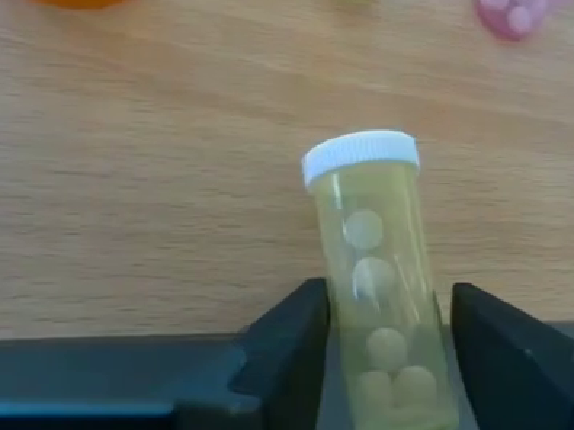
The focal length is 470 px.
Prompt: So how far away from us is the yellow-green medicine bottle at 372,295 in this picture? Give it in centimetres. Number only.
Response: 9.3

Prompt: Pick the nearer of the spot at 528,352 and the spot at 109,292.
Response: spot at 528,352

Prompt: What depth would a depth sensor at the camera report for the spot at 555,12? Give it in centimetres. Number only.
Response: 15.0

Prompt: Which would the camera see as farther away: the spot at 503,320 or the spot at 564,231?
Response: spot at 564,231

